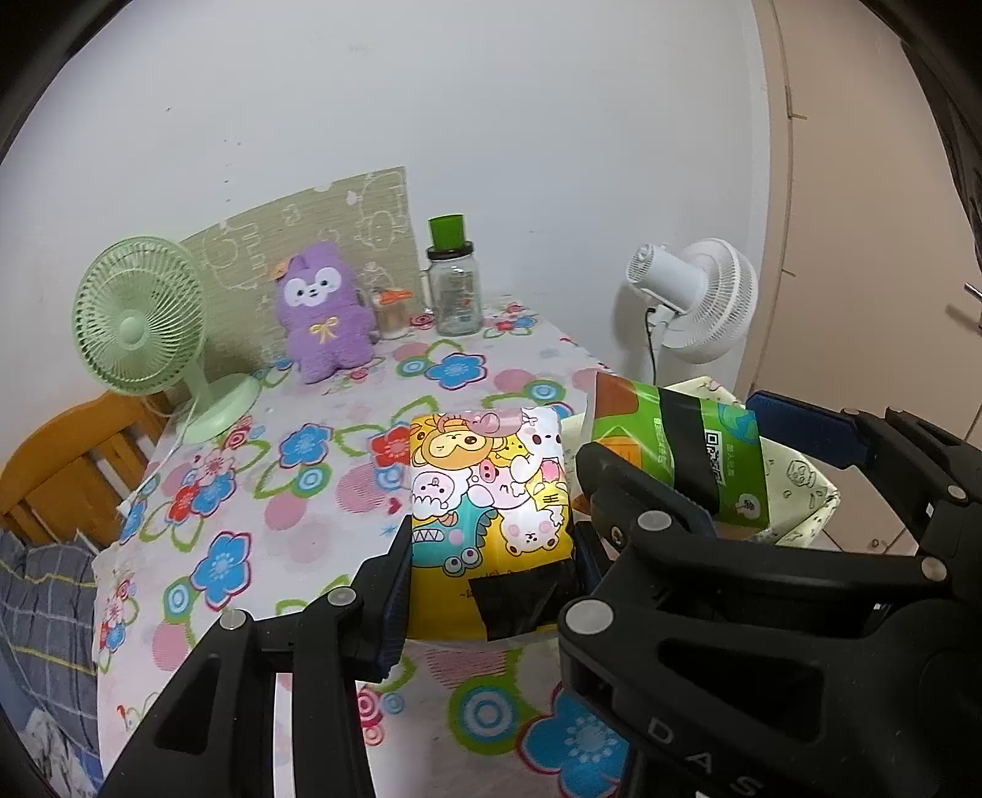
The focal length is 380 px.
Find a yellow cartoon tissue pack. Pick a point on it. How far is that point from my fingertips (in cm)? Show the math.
Where the fingertips would meet: pixel (494, 527), depth ≈ 13.1 cm
Yellow cartoon tissue pack: pixel (492, 544), depth ≈ 10.2 cm
Forward = object depth - fingertip depth = 10.2 - 13.1 = -2.9 cm
Right of the fingertips ≈ 0.0 cm
Down from the fingertips ≈ -0.3 cm
Total distance = √(forward² + right² + down²) = √((-2.9)² + 0.0² + (-0.3)²) = 2.9 cm
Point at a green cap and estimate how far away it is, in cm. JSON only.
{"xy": [445, 228], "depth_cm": 49.2}
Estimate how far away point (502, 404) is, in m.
0.440
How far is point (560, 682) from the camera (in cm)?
20.5
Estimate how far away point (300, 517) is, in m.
0.333
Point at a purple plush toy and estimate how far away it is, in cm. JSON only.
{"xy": [322, 317], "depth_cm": 50.3}
